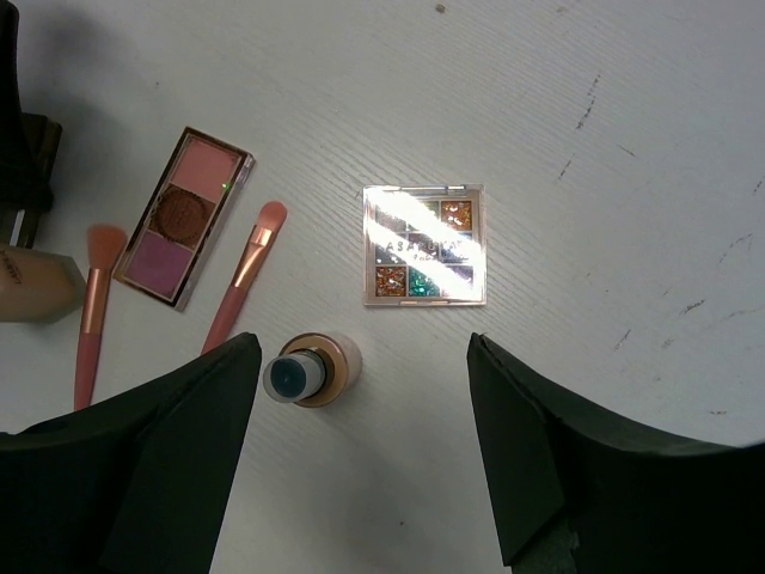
[request] Suppose someone rolled the tan bottle located at (41,284) directly at the palette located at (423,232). Would it head toward the right or left of the photo?
[reply] Right.
[request] Would a left-to-right scan of this photo reach the palette before the tan bottle located at (41,284)?
[reply] No.
